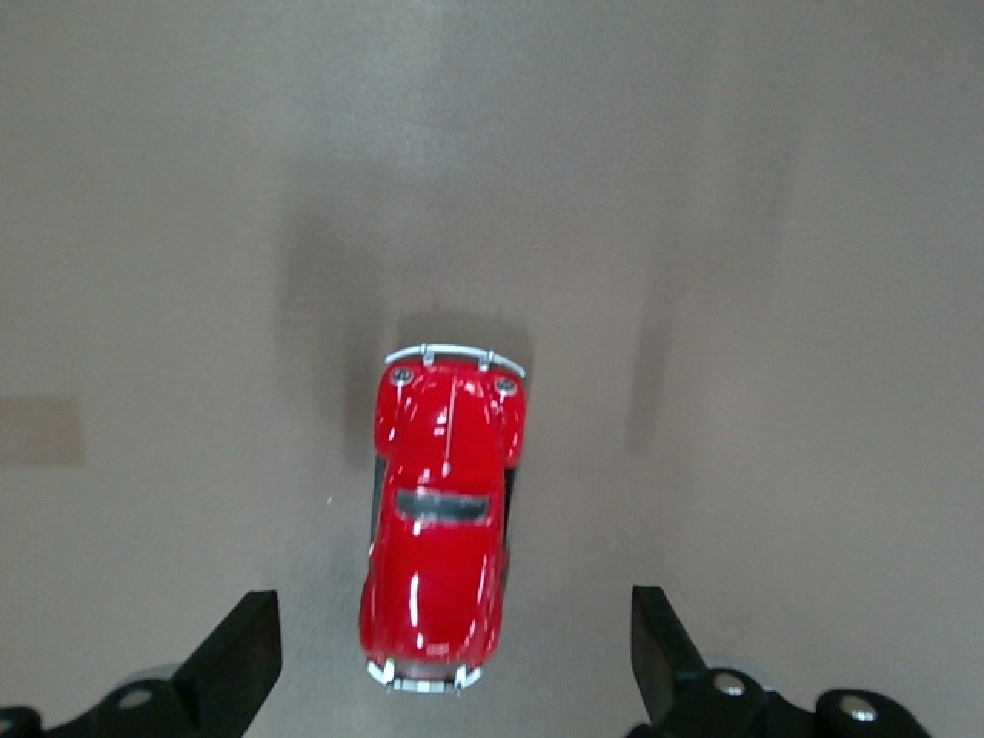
### Is the robot's tool lined up with the red toy car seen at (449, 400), allowing 1 inch of error? True or false?
false

### The red toy car: how far in front of the fingers, along the direction the hand points?
About 0.3 inches.

